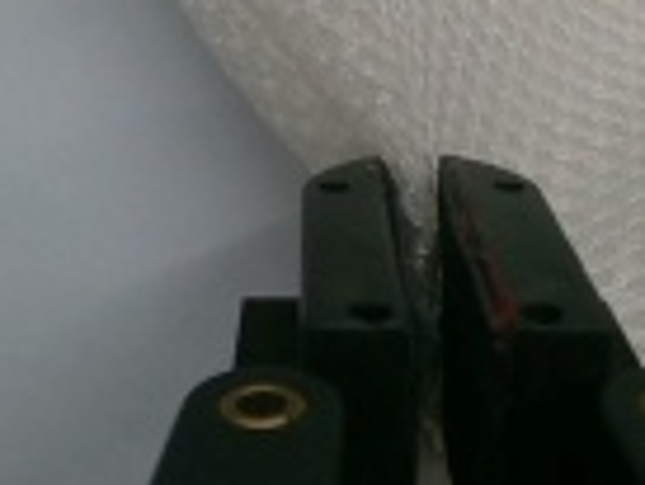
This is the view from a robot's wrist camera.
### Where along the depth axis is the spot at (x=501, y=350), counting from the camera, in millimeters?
Somewhere near 77 millimeters.

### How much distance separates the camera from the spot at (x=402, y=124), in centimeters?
The camera is 11.4 centimeters from the spot at (x=402, y=124).

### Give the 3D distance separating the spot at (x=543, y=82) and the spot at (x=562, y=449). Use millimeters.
Around 69 millimeters, point to point.

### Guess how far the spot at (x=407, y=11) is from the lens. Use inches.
5.2 inches, roughly.

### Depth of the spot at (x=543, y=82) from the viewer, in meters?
Roughly 0.136 meters from the viewpoint.

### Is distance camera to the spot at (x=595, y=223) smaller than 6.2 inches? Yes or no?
yes

